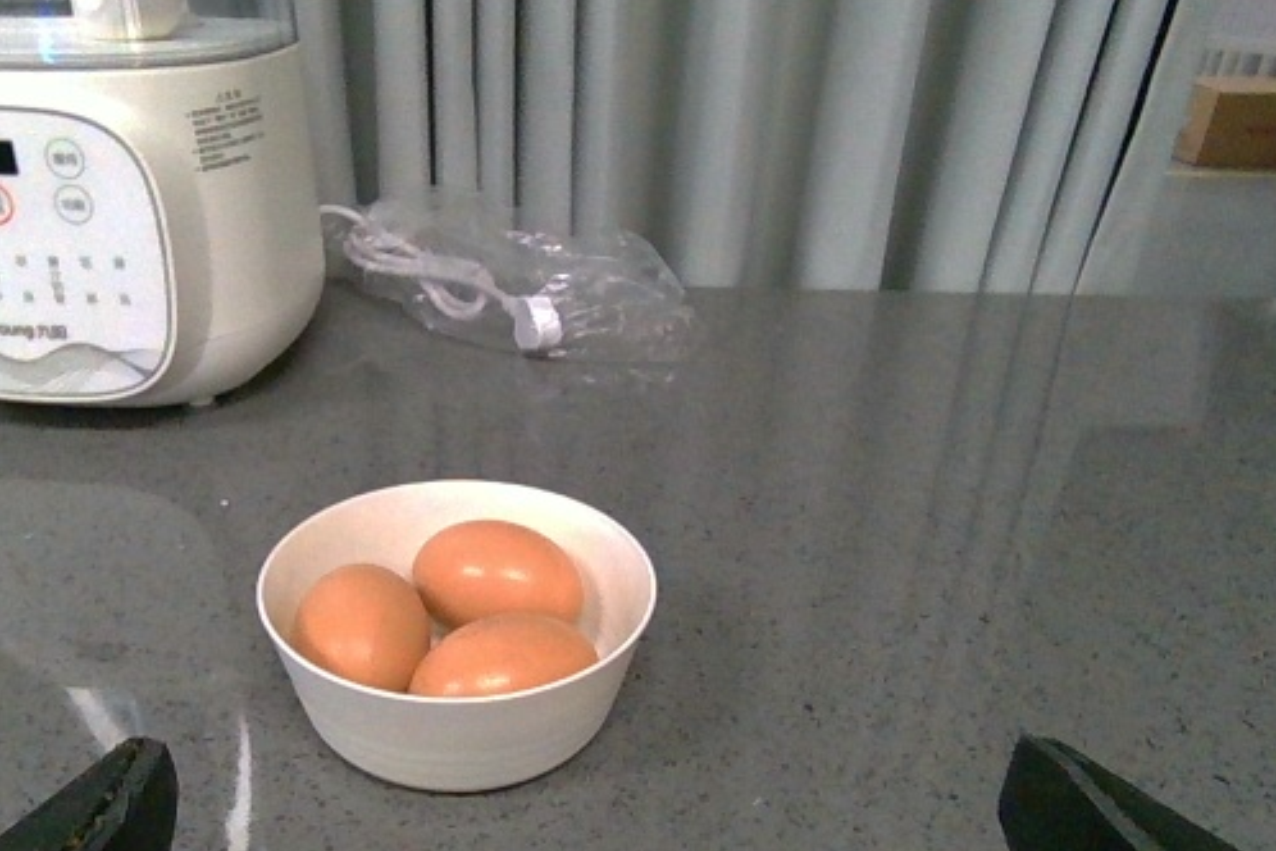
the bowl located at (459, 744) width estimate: 11.0 centimeters
